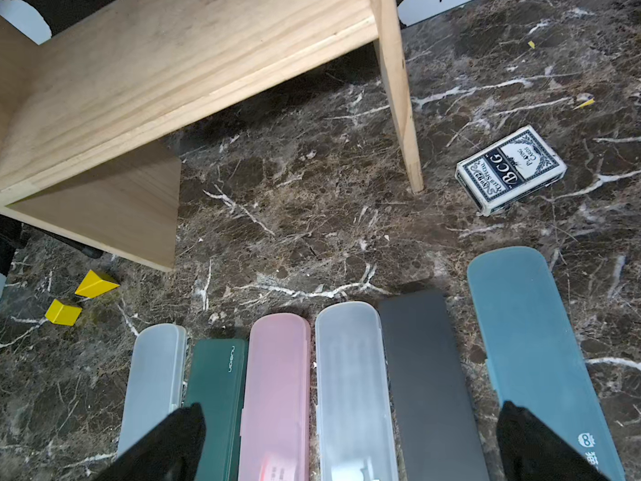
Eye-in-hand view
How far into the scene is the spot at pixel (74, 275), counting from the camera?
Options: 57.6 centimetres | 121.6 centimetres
57.6 centimetres
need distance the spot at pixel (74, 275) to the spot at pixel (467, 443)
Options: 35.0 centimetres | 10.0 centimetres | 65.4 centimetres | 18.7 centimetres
65.4 centimetres
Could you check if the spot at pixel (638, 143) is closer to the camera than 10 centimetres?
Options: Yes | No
No
